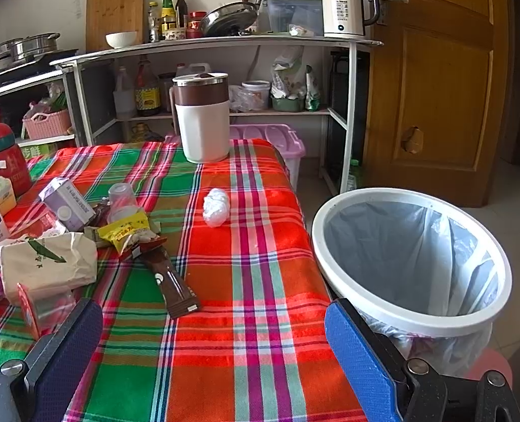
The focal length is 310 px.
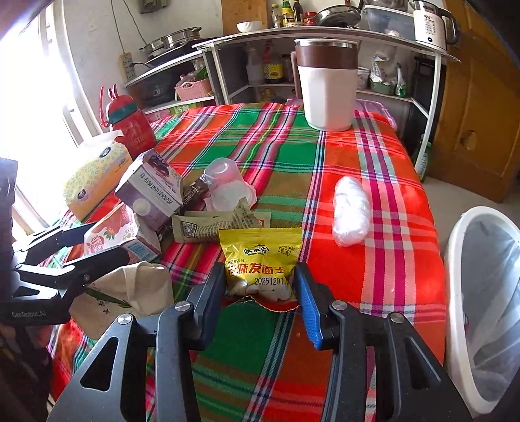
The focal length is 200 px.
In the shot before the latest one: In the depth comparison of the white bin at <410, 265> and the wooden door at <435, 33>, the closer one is the white bin.
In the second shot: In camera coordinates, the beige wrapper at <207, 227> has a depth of 15.5 cm.
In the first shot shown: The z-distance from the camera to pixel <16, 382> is 5.1 cm.
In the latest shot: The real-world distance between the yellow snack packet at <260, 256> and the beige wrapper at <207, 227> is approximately 6.3 cm.
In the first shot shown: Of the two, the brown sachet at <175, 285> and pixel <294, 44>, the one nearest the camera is the brown sachet at <175, 285>.
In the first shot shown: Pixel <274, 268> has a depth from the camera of 27.4 cm.
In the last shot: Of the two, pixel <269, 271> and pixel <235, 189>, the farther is pixel <235, 189>.
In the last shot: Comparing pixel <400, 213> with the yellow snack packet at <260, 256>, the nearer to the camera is the yellow snack packet at <260, 256>.
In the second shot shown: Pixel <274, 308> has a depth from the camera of 10.3 cm.
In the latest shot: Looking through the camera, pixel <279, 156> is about 22.2 cm away.
